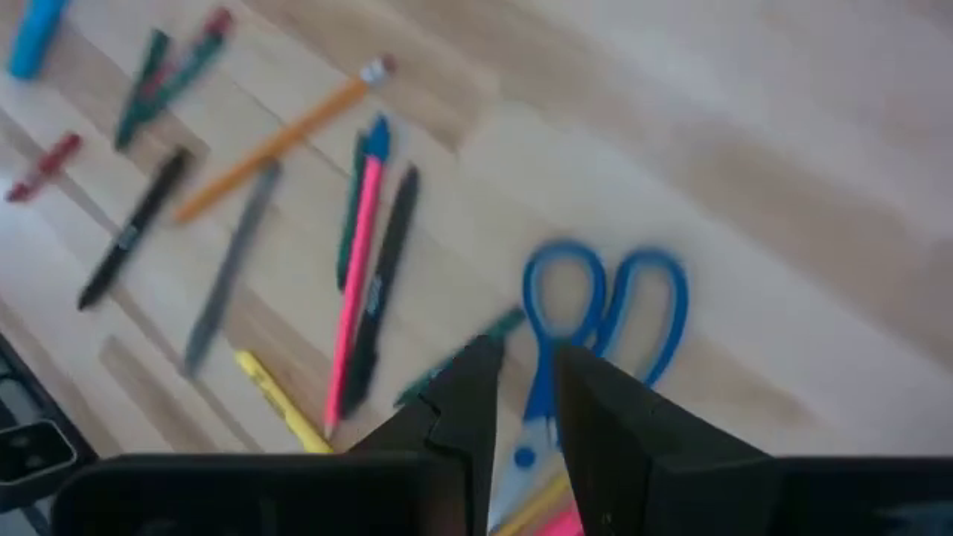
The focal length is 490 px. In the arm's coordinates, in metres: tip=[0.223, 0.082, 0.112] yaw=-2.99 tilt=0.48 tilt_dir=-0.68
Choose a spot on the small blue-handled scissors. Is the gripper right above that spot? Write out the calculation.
Small blue-handled scissors: pixel (603, 320)
Going straight down, the gripper lands at: (589, 307)
Gap right in the picture ≈ 0.006 m
Gap up in the picture ≈ -0.006 m
Picture right, in the arm's axes = (cos(yaw), sin(yaw)) = (cos(-2.99), sin(-2.99)) = (-0.989, -0.151)
Picture up, in the arm's axes = (-sin(yaw), cos(yaw)) = (0.151, -0.989)
Move = gap right × picture right + gap up × picture up = 0.006 × (-0.989, -0.151) + (-0.006) × (0.151, -0.989) = (-0.007, 0.005) m
New position = tip + move = (0.223, 0.082) + (-0.007, 0.005) = (0.216, 0.087) m
Distance to move = √((-0.007)² + 0.005²) = 0.009 m
Lined up (within 0.02 m)? 0.009 < 0.02, so yes
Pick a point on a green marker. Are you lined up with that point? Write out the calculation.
Green marker: pixel (508, 322)
Going straight down, the gripper lands at: (589, 307)
Gap right in the picture ≈ -0.041 m
Gap up in the picture ≈ -0.008 m
Picture right, in the arm's axes = (cos(yaw), sin(yaw)) = (cos(-2.99), sin(-2.99)) = (-0.989, -0.151)
Picture up, in the arm's axes = (-sin(yaw), cos(yaw)) = (0.151, -0.989)
Move = gap right × picture right + gap up × picture up = -0.041 × (-0.989, -0.151) + (-0.008) × (0.151, -0.989) = (0.039, 0.014) m
New position = tip + move = (0.223, 0.082) + (0.039, 0.014) = (0.262, 0.096) m
Distance to move = √(0.039² + 0.014²) = 0.041 m
Lined up (within 0.02 m)? 0.041 ≥ 0.02, so no
